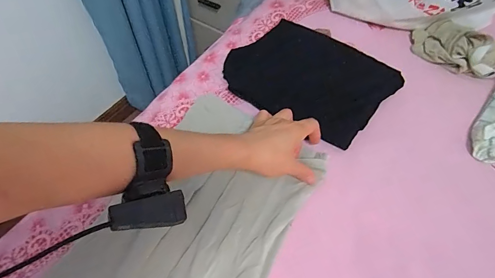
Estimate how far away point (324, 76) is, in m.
0.547
